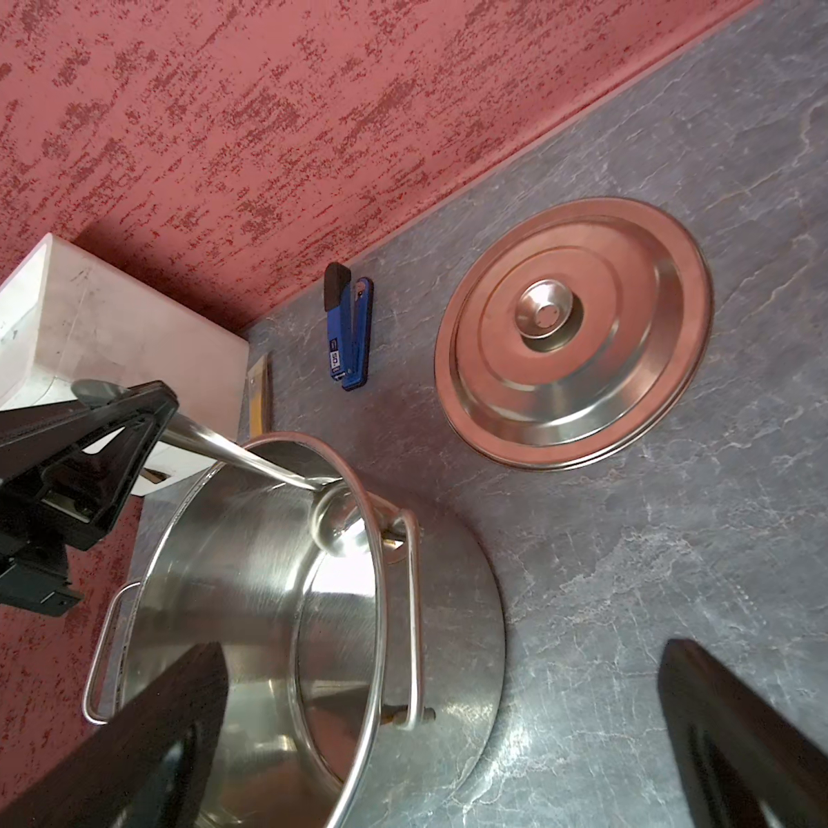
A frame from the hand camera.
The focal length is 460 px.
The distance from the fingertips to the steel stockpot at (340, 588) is 41 cm.
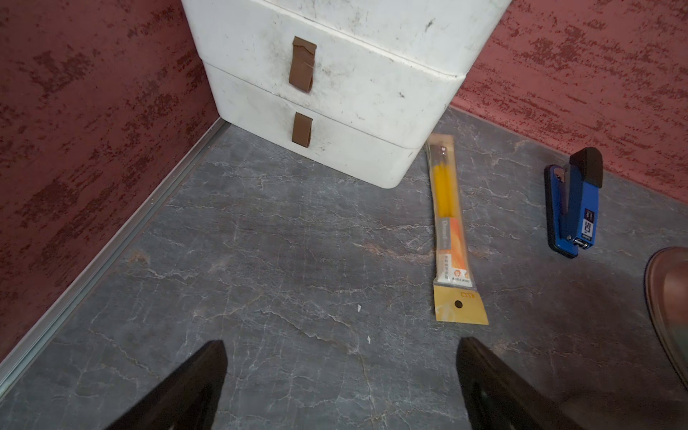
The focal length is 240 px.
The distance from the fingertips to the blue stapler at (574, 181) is 42 cm.
